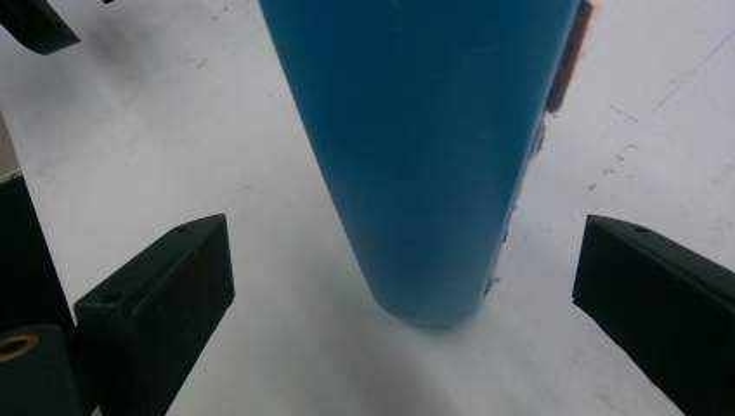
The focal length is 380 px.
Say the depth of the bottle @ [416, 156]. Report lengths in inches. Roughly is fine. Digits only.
2
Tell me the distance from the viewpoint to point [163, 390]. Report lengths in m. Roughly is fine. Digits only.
0.06
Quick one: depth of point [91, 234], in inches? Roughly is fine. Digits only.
7
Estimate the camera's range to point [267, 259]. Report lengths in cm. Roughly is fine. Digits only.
17
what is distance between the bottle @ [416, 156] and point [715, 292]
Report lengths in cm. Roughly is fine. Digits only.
5
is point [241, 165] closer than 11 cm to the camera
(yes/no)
No
